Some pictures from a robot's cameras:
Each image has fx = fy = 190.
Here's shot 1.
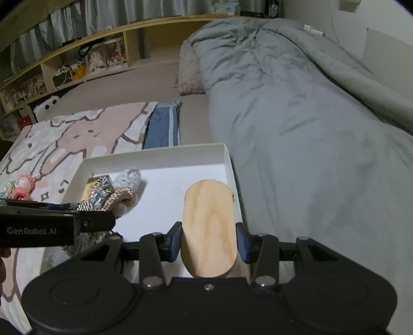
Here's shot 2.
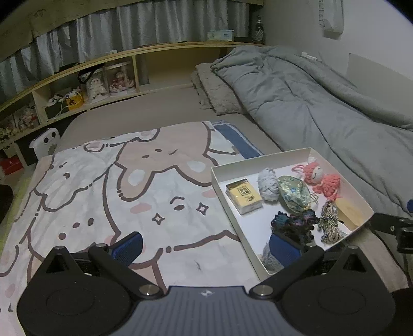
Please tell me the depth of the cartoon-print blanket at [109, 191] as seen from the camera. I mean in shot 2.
460 millimetres
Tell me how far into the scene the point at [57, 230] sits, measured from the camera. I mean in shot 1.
84 millimetres
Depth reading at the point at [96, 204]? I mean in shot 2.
428 millimetres
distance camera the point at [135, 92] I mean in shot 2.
1043 millimetres
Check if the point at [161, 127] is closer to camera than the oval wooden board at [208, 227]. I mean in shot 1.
no
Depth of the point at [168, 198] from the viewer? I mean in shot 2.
448 millimetres
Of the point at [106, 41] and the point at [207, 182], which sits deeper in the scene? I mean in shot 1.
the point at [106, 41]
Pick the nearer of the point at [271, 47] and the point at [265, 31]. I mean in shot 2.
the point at [271, 47]
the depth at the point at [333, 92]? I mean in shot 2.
630 millimetres
